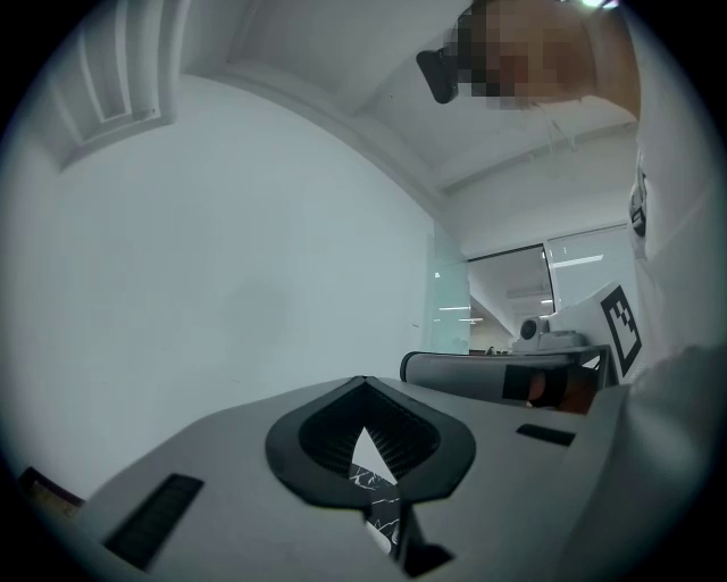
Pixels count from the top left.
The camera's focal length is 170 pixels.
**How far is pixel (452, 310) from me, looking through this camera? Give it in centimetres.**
Around 146.3 centimetres.

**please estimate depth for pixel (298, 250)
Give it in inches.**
Approximately 29.0 inches.

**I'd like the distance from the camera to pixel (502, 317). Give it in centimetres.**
Roughly 351.0 centimetres from the viewpoint.

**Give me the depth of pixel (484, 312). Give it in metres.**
Close to 2.931 metres.

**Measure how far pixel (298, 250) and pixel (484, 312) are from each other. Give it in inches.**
About 137.3 inches, straight-line.

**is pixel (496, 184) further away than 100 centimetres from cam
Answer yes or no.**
Yes

